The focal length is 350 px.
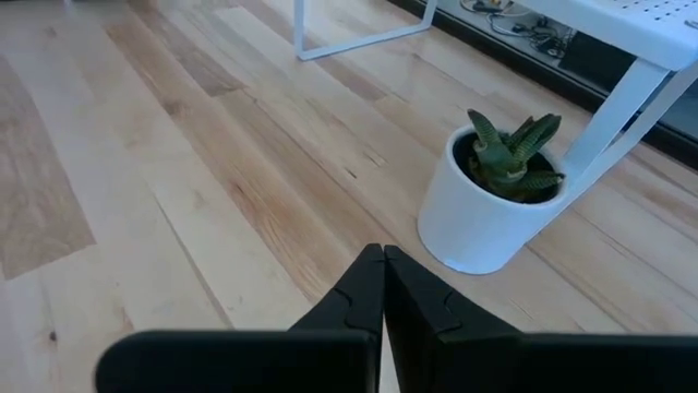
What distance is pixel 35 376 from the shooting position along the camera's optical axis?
6.74 inches

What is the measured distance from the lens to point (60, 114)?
0.297 m

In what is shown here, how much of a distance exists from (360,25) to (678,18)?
38.1 centimetres

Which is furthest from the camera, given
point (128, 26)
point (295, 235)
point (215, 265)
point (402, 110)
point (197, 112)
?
point (128, 26)

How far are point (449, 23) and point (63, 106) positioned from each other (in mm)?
473

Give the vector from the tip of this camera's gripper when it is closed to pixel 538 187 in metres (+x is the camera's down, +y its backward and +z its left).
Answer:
(-0.025, -0.084, -0.093)

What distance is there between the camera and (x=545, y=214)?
19.0cm

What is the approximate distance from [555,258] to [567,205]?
6.0cm

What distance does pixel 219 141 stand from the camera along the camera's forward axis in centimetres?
29.9

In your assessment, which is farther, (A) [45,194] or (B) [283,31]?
(B) [283,31]

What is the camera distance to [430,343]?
0.200 ft

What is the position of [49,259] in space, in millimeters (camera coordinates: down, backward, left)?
(37, -211, 182)

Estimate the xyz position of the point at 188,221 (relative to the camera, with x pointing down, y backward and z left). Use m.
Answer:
(0.016, -0.241, 0.111)

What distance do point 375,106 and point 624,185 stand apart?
0.808 ft

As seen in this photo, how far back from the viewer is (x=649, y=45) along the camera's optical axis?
16.1 cm

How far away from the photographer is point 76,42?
1.227ft

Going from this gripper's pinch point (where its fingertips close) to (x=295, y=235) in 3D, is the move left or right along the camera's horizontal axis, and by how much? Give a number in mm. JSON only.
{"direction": "left", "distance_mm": 49}

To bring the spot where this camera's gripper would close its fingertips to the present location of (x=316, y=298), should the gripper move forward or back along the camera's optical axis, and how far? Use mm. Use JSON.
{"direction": "forward", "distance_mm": 107}

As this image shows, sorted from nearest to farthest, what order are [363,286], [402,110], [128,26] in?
[363,286] → [402,110] → [128,26]

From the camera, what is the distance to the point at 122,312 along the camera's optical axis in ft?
0.643

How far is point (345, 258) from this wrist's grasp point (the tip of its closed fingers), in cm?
13.1

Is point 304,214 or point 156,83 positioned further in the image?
point 156,83

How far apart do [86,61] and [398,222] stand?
350 mm

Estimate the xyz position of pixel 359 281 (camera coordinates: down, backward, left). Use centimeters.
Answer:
(1.8, -7.8, -0.2)

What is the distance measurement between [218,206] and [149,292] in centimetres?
7.2

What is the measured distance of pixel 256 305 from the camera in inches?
8.20
